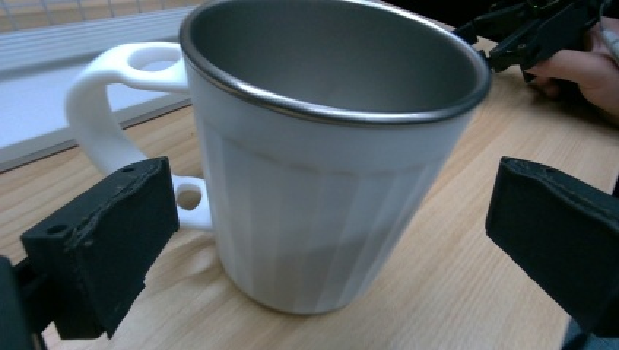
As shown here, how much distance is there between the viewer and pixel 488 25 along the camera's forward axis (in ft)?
1.055

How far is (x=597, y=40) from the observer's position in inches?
10.40

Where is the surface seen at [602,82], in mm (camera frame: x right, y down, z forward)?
(245, -78, 264)

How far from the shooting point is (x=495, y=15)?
314 millimetres

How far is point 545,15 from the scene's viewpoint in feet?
0.890

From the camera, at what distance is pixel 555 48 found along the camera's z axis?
0.268 m

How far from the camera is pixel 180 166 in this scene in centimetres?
19.6

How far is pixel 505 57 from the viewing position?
0.271 m

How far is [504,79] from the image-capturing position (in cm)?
35.3

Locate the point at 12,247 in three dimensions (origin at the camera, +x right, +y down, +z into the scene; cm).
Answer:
(-13.9, 3.4, 14.7)

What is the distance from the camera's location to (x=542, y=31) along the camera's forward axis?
10.32 inches

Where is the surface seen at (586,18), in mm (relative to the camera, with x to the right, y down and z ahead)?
(224, -128, 256)
